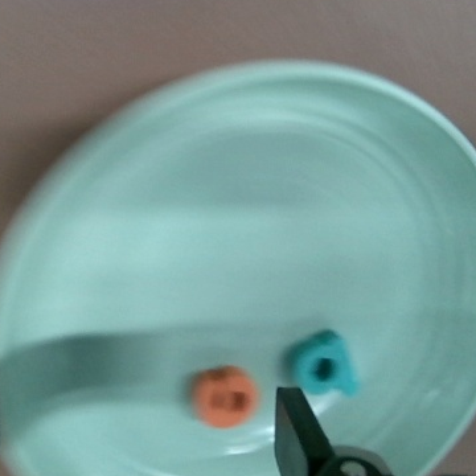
Must the end effector translate rightward to align with the green plate at (259,206)? Reply YES or NO.
Answer:
YES
on the wrist cam picture how far up or down is the green plate at (259,206) from where the fingers aim
(Unit: centimeters)
Answer:
up 5.9 cm
Tool tip moves 2 cm along its heading. Still short of the green plate at (259,206) afterwards? Reply YES or NO.
Answer:
YES
